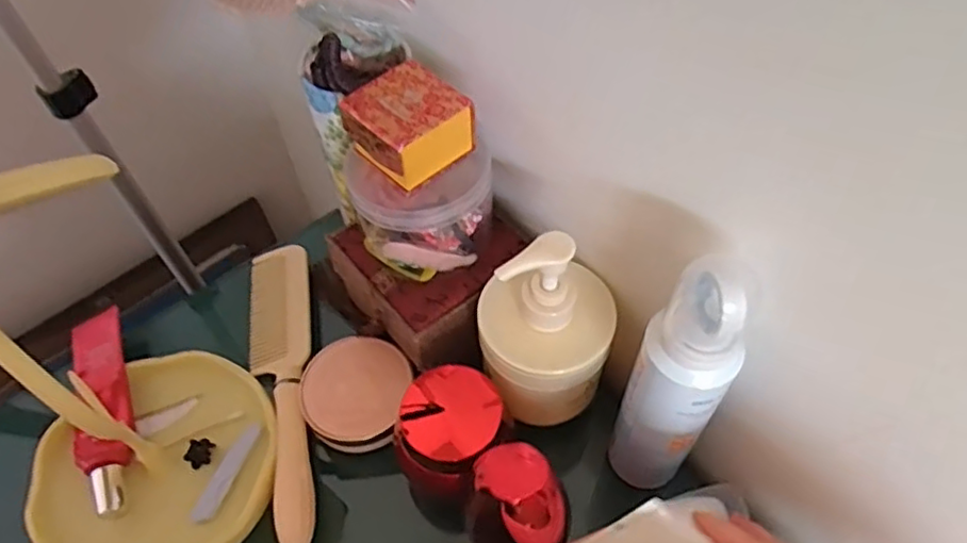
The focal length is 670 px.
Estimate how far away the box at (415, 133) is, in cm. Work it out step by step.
Edge pixels: (364, 158), (463, 93)
Real size ~ 6.6 cm
Size in the image = sqrt((463 - 364)**2 + (158 - 93)**2) = 118 px
Depth = focal length * real size / size in the image = 670 * 6.6 / 118 = 37.5 cm
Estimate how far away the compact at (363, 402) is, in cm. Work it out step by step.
Edge pixels: (357, 336), (357, 453)
Real size ~ 7.6 cm
Size in the image = 453 - 336 = 117 px
Depth = focal length * real size / size in the image = 670 * 7.6 / 117 = 43.5 cm
